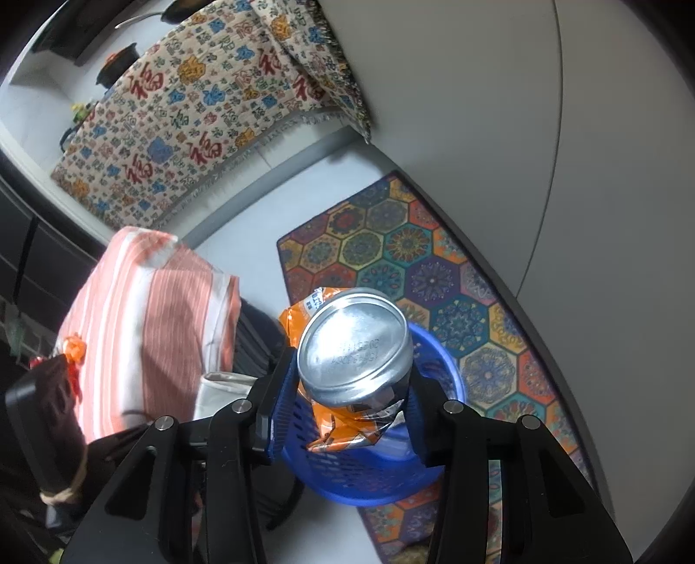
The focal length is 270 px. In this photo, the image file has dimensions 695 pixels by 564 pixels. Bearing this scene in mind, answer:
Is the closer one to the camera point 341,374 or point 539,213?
point 341,374

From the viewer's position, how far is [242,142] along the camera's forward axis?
0.793 meters

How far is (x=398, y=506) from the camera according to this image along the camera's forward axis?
40.9 cm

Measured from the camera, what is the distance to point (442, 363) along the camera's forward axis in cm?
30.0

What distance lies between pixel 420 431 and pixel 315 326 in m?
0.059

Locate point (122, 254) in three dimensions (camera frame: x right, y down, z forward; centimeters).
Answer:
(-35.3, -4.9, 30.9)

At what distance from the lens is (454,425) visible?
6.6 centimetres

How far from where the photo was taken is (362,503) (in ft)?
0.773

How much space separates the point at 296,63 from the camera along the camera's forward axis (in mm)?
576

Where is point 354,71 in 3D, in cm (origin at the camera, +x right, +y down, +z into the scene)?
(2.1, -48.8, 46.1)

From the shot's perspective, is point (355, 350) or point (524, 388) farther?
point (524, 388)

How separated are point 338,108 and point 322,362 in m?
0.875

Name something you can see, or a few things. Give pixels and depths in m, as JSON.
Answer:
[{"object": "crushed orange can", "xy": [354, 359], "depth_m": 0.095}]

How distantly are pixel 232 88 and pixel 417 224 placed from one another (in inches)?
28.75

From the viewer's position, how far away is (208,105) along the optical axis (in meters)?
0.627

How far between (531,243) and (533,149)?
0.462 ft

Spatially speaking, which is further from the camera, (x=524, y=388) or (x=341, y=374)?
(x=524, y=388)

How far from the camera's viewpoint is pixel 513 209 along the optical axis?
0.938 ft
